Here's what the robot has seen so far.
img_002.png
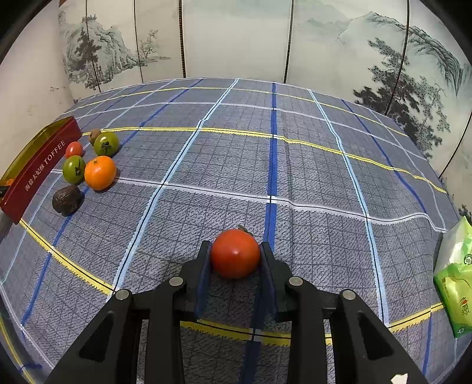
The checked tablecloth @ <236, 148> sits 21 centimetres from the camera.
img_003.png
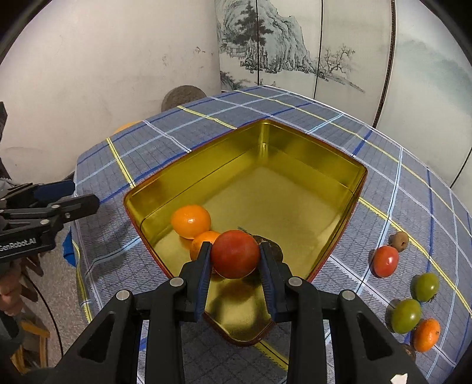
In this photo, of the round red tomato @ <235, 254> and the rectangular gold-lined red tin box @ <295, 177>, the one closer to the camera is the round red tomato.
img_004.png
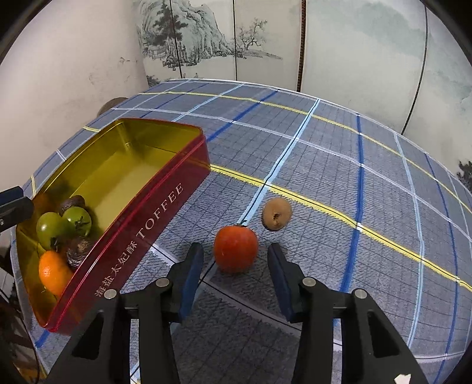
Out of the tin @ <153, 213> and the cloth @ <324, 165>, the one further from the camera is the cloth.
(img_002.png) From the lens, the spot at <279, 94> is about 35 centimetres away.
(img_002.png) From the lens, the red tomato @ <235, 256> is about 10 centimetres away.
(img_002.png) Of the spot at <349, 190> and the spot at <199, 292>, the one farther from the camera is the spot at <349, 190>.
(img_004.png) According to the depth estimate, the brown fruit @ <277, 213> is 14 centimetres from the camera.
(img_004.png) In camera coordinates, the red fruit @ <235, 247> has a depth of 11 centimetres.
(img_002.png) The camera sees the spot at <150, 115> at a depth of 28 centimetres.
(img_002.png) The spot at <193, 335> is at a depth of 9 centimetres.
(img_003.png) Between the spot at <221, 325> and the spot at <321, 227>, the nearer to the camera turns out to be the spot at <221, 325>.
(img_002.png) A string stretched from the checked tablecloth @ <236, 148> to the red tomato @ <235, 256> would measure 14 centimetres.
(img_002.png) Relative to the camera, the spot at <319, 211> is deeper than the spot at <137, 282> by 4 centimetres.
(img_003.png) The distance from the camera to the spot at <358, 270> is 15 centimetres.
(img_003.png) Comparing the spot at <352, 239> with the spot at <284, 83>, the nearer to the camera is the spot at <352, 239>.
